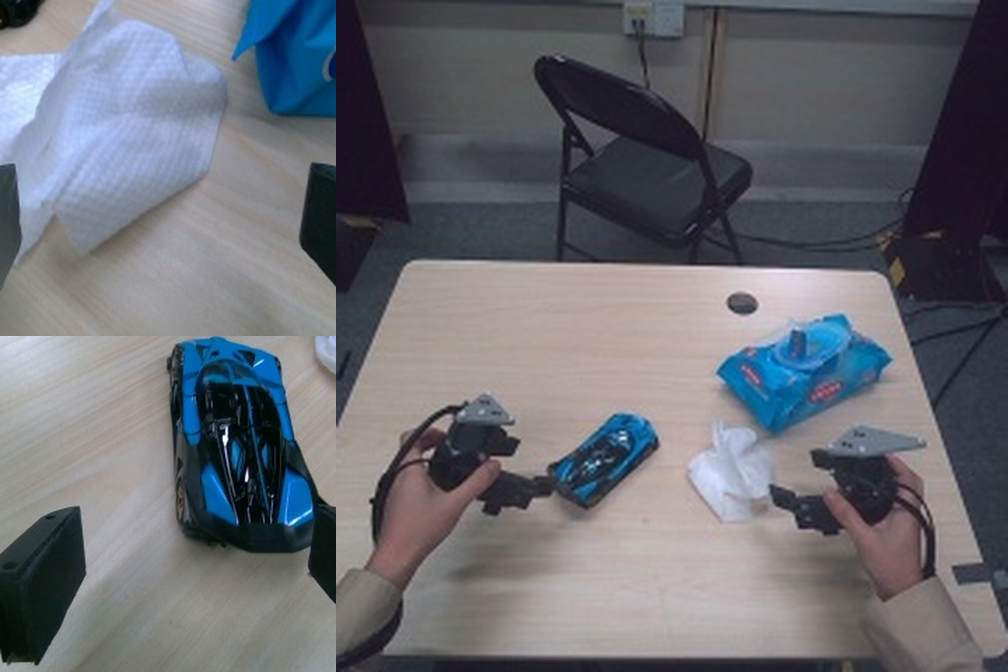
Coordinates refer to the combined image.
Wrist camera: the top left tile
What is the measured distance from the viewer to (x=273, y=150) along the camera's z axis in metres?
0.169

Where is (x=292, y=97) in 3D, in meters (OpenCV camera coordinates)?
(0.051, -0.029, 0.163)

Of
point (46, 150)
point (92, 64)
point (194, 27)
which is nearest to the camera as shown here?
point (46, 150)

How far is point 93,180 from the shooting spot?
0.403 ft

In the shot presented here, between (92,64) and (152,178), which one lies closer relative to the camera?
(152,178)

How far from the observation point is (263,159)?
0.166 m

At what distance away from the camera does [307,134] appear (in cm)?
17.2

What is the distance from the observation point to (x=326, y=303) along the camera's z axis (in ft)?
0.439

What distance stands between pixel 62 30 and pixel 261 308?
181 mm

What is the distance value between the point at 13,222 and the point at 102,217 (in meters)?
0.043

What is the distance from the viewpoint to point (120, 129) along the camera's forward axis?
6.29 inches

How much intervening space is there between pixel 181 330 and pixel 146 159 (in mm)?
61

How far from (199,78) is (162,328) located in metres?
0.103

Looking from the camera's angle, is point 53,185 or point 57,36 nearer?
point 53,185

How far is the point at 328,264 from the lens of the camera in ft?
0.293

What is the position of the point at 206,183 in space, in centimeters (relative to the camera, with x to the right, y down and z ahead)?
(1.5, 0.6, 16.0)

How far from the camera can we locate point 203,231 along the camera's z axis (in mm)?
149

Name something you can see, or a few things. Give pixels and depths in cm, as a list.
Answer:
- crumpled white wipe (108, 116): 16.6 cm
